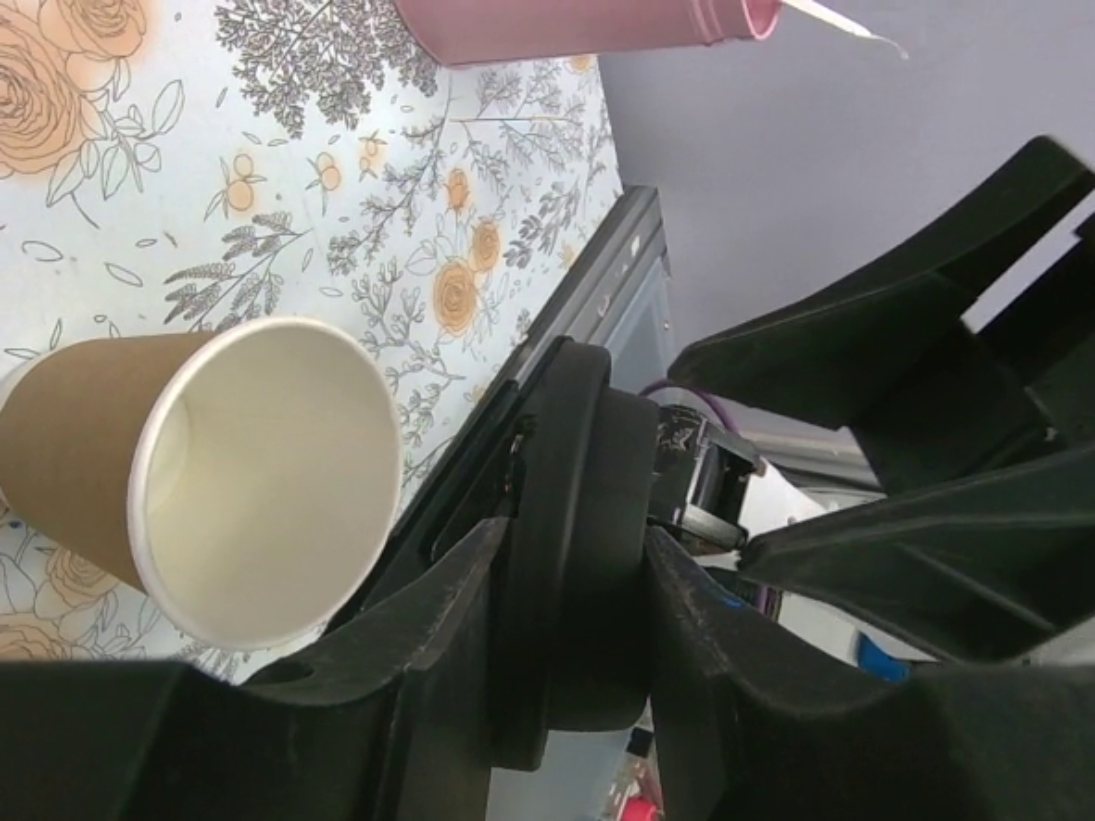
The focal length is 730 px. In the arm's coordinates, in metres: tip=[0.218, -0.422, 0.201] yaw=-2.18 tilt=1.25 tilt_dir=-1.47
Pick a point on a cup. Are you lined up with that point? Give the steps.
Cup: at (219, 471)
Going straight down, the gripper lands at: (43, 458)
Error right in the picture ≈ 0.032 m
Error up in the picture ≈ -0.007 m
Picture right, in the arm's axes = (cos(yaw), sin(yaw)) = (cos(-2.18), sin(-2.18)) = (-0.572, -0.820)
Picture up, in the arm's axes = (-sin(yaw), cos(yaw)) = (0.820, -0.572)
Move = error right · picture right + error up · picture up = 0.032 · (-0.572, -0.820) + (-0.007) · (0.820, -0.572) = (-0.024, -0.022) m
Target = tip + move = (0.218, -0.422) + (-0.024, -0.022) = (0.194, -0.444) m
Length of the move = √((-0.024)² + (-0.022)²) = 0.033 m
Lined up (within 0.02 m)? 0.033 ≥ 0.02, so no
